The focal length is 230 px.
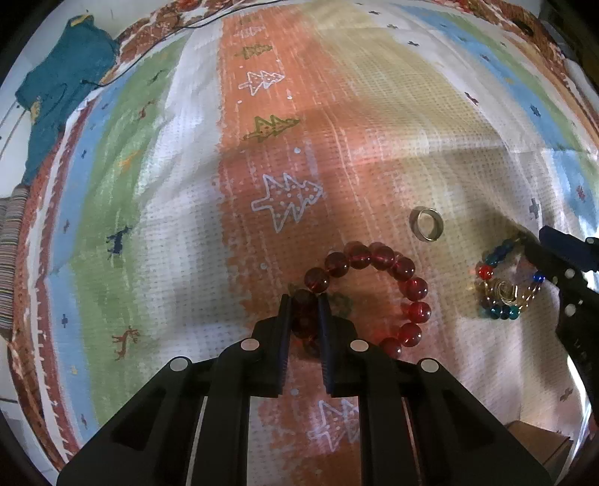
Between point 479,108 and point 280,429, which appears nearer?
point 280,429

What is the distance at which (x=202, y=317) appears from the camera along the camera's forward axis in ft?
0.383

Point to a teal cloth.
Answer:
(60, 97)

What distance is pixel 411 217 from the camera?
0.123 meters

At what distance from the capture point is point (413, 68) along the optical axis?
0.153 meters

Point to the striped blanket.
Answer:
(337, 112)

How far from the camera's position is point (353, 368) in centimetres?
6.7

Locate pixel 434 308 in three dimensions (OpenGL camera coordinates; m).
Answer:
(0.072, -0.034, -0.109)

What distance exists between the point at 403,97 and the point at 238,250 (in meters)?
0.171

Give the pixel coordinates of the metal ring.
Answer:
(427, 223)

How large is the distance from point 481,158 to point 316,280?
15.0 cm

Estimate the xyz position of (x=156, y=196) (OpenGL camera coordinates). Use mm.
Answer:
(-109, 37, -143)

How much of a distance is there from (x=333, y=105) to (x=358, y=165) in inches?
2.32

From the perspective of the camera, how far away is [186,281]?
4.87 inches

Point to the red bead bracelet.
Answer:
[374,292]

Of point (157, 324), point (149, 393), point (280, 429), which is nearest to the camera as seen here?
point (149, 393)

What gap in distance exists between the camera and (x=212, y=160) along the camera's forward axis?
14.6cm

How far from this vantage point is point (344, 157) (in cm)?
13.5

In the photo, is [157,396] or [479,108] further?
[479,108]

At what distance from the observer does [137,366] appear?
0.356 feet

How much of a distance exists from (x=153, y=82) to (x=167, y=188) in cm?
21.3
